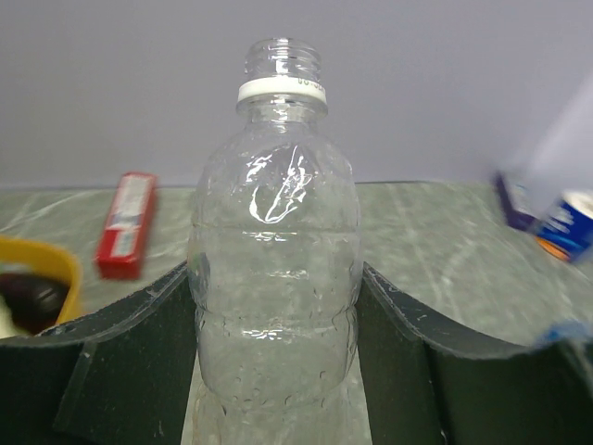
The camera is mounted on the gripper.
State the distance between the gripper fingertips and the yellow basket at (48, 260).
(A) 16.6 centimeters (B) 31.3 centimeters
B
